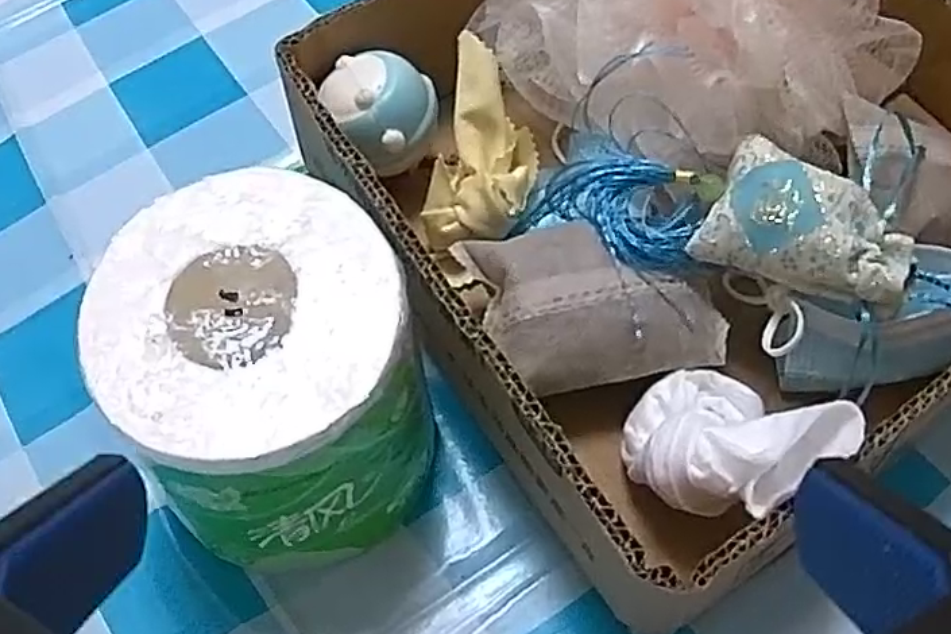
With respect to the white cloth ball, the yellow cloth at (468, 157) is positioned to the left in the frame.
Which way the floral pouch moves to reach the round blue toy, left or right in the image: left.
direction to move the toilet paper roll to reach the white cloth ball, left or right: right
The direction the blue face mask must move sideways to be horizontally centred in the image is left.
